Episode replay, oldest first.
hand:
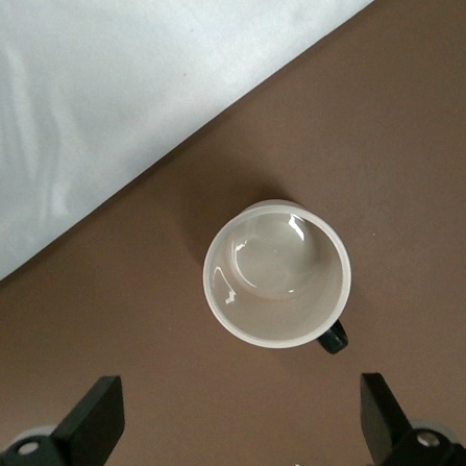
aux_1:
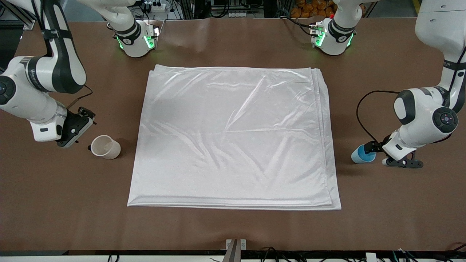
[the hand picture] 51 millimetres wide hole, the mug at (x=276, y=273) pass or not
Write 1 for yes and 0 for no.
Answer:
0
